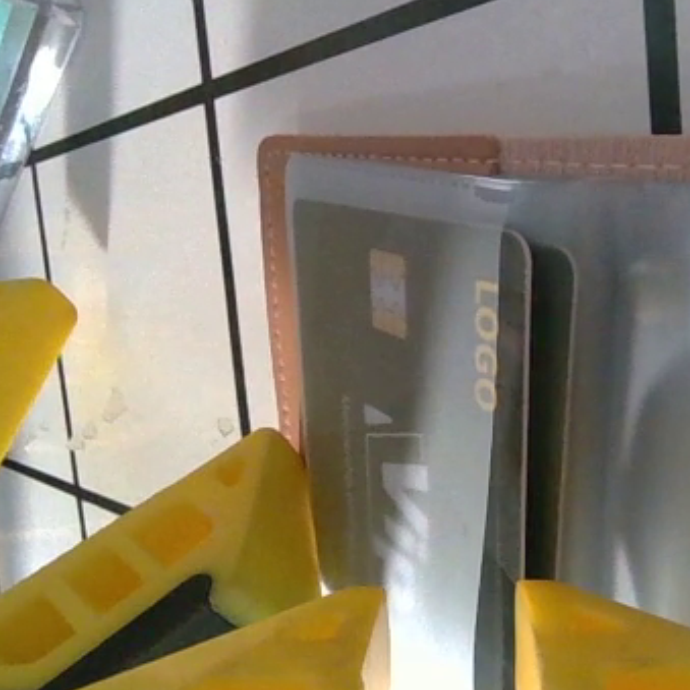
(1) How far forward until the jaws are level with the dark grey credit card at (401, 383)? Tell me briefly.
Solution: Approx. 4 cm.
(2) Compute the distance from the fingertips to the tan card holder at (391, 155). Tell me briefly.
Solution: The tan card holder at (391, 155) is 7 cm away.
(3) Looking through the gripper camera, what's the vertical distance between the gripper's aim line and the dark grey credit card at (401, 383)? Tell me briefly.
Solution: 1 cm up relative to the gripper axis.
